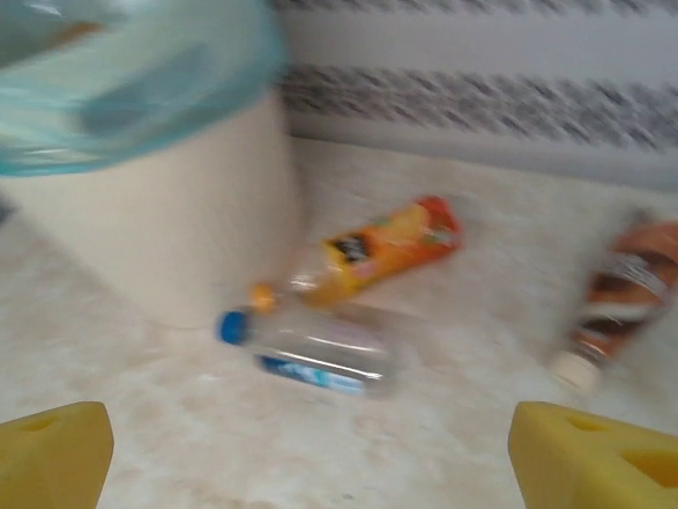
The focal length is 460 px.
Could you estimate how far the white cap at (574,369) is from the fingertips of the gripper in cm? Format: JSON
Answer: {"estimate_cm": 32.8}
